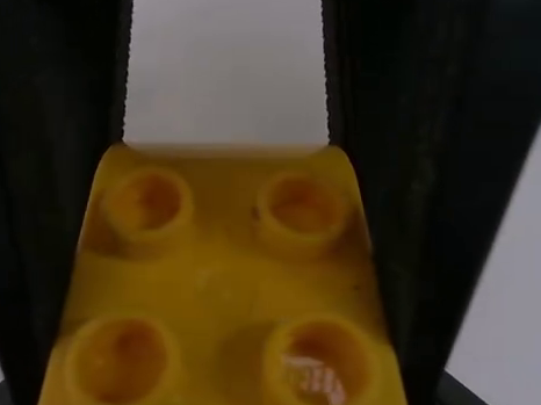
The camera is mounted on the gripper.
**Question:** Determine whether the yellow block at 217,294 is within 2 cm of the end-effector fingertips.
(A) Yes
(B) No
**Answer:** B

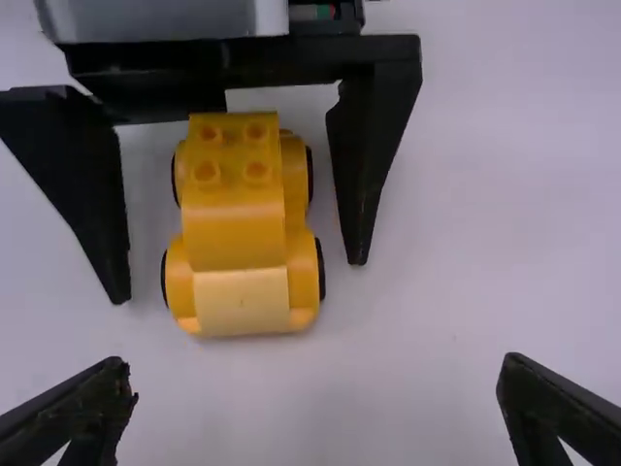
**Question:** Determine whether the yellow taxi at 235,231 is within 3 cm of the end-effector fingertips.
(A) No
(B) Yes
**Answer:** A

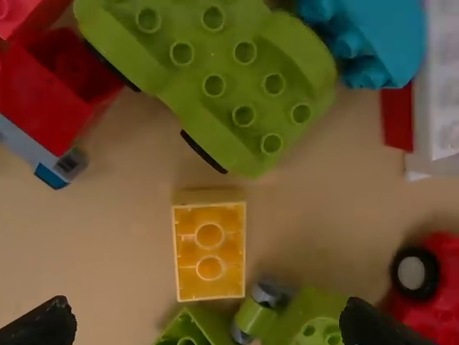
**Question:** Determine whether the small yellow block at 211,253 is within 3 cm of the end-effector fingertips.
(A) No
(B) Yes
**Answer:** A

